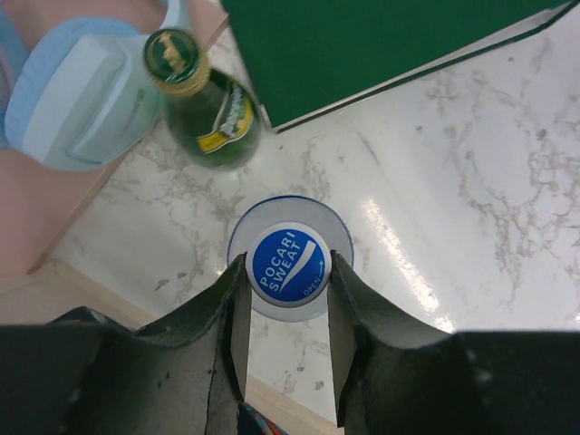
Prompt: How far back from the lens is point (403,322)? Report lengths in cm. Number only.
Response: 8

Prompt: Tell which is farther away: point (549,103) or point (23,107).
Response: point (549,103)

Prompt: Distance of point (309,261) from the lens? Report lengths in cm. Number only.
Response: 13

Prompt: Tell me: point (381,397) or point (506,140), which is nearer the camera?
Response: point (381,397)

